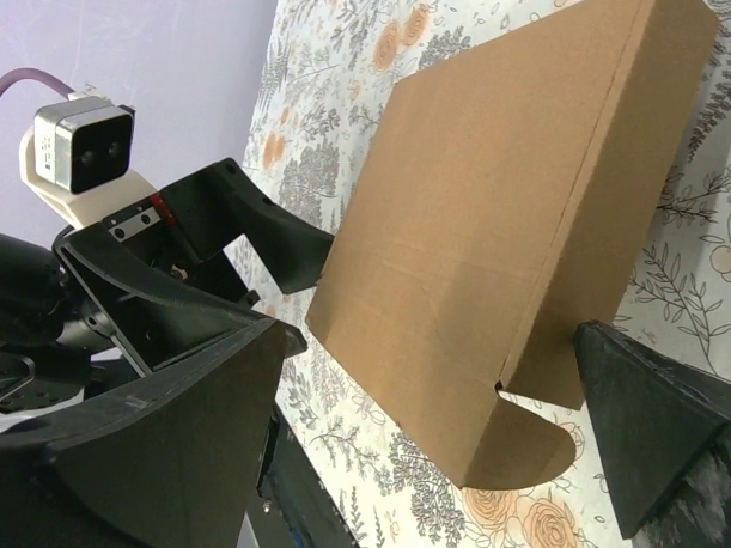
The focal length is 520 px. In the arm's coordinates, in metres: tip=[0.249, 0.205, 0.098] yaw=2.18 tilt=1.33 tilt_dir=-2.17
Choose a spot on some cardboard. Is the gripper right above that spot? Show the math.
Cardboard: at (499, 215)
Spot straight below the gripper: (483, 335)
Error right in the image ≈ 0.002 m
Error up in the image ≈ 0.040 m
Image right, in the arm's axes = (cos(yaw), sin(yaw)) = (cos(2.18), sin(2.18)) = (-0.572, 0.820)
Image up, in the arm's axes = (-sin(yaw), cos(yaw)) = (-0.820, -0.572)
Move = error right · image right + error up · image up = 0.002 · (-0.572, 0.820) + 0.040 · (-0.820, -0.572) = (-0.034, -0.021) m
Goal = tip + move = (0.249, 0.205) + (-0.034, -0.021) = (0.215, 0.184) m
Length of the move = √((-0.034)² + (-0.021)²) = 0.040 m
Lined up (within 0.02 m)? 0.040 ≥ 0.02, so no
